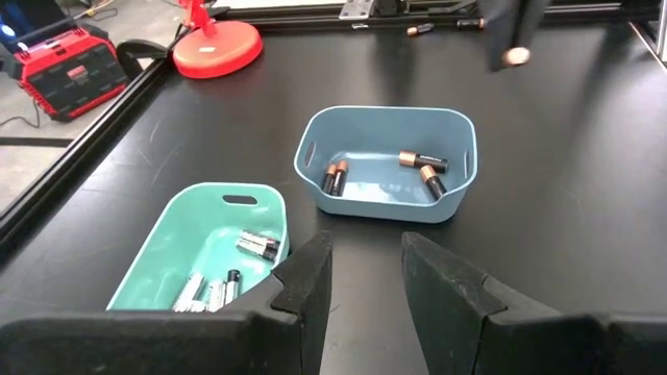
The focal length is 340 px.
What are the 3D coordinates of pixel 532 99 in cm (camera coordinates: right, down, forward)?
(24.5, -11.5, 42.0)

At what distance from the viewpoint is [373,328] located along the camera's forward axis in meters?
0.261

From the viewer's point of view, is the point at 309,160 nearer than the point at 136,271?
No

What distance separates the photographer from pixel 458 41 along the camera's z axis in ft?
1.753

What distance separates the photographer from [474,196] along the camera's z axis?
1.090ft

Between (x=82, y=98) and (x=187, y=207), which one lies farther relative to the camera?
(x=82, y=98)

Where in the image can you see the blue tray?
(386,161)

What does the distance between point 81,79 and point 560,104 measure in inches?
124.94

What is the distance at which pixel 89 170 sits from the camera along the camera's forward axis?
43.3cm

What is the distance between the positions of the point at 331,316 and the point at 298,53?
0.450 metres

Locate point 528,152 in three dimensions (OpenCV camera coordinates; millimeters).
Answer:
(207, -41, 361)

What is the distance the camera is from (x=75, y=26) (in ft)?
8.788

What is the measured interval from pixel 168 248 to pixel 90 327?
280mm

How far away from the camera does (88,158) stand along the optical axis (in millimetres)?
446

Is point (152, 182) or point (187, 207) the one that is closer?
point (187, 207)

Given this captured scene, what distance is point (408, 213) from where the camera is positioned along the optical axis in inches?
11.87

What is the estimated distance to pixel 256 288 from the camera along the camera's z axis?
68 mm

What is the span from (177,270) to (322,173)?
163mm

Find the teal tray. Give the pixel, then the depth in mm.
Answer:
(208, 250), 319 mm
